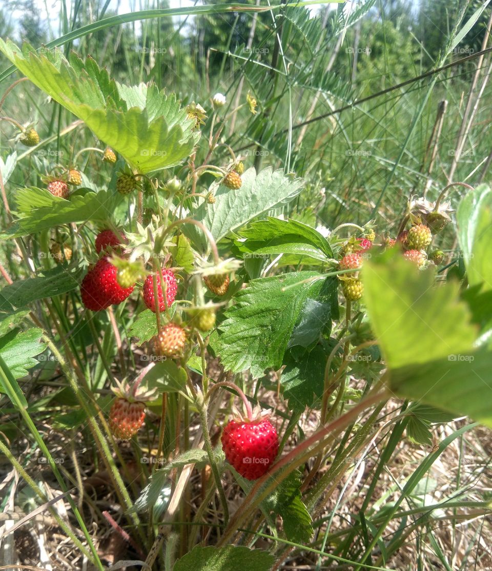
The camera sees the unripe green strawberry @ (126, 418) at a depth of 15.1 cm.
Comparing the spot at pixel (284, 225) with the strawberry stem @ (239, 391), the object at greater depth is the spot at pixel (284, 225).
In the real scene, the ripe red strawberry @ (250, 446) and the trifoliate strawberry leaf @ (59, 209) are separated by 8.2 cm, point to point.
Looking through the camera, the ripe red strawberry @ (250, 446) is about 15.2 cm away.
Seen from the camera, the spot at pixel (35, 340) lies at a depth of 17.3 cm.
